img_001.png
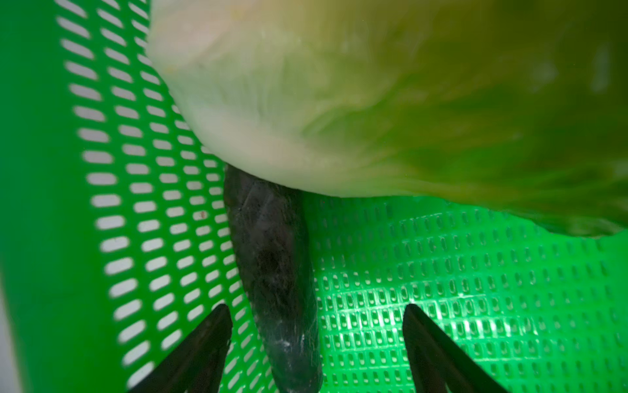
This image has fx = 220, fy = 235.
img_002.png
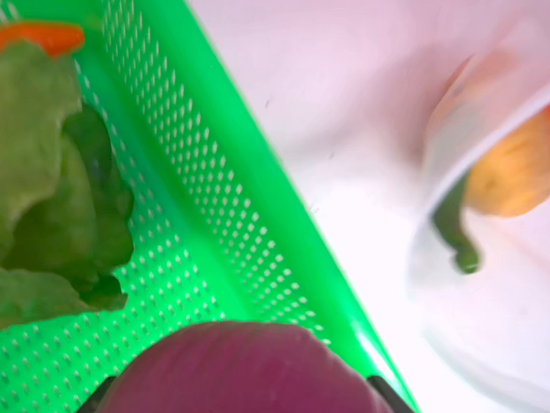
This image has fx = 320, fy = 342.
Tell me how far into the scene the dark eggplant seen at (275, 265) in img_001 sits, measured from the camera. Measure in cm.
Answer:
about 10.9 centimeters
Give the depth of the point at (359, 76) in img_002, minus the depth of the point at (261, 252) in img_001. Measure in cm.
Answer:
16.5 centimeters
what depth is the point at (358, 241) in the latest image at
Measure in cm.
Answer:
about 25.6 centimeters
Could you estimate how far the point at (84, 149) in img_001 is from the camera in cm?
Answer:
about 8.0 centimeters
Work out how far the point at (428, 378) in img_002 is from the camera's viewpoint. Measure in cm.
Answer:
about 26.1 centimeters
